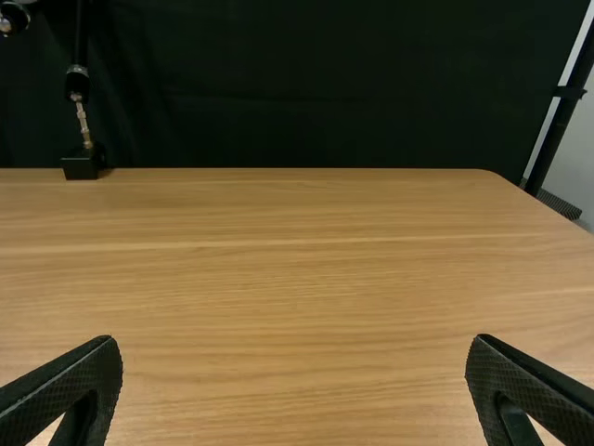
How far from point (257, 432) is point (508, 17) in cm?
77.2

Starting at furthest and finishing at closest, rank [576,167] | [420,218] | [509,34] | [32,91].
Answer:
[576,167], [509,34], [32,91], [420,218]

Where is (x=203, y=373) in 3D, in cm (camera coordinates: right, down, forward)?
(-6.5, 11.0, 26.7)

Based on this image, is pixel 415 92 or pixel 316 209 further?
pixel 415 92

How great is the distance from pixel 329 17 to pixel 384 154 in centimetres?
28.4

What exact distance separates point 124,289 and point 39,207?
0.23m

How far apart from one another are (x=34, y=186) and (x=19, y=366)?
34.6 cm

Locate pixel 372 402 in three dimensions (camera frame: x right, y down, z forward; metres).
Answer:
(0.057, 0.126, 0.253)

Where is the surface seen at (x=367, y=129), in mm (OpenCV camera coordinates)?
(152, -190, 722)

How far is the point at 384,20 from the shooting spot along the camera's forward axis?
0.62 metres

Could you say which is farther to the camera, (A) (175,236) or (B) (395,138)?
(B) (395,138)

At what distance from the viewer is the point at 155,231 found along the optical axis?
1.409 feet

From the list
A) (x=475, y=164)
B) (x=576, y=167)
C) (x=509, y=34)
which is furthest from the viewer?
(x=576, y=167)

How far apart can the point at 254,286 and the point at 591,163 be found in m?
1.69

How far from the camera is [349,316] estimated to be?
326 mm

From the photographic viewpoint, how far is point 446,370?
279 millimetres

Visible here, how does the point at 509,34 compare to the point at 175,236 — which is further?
the point at 509,34

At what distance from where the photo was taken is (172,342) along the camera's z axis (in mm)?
289

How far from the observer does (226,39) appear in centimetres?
61.2

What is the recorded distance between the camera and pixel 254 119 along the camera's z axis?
2.255 ft

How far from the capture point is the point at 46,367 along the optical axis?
0.07 meters

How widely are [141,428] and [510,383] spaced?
0.758 ft

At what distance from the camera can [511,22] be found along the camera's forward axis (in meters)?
0.65
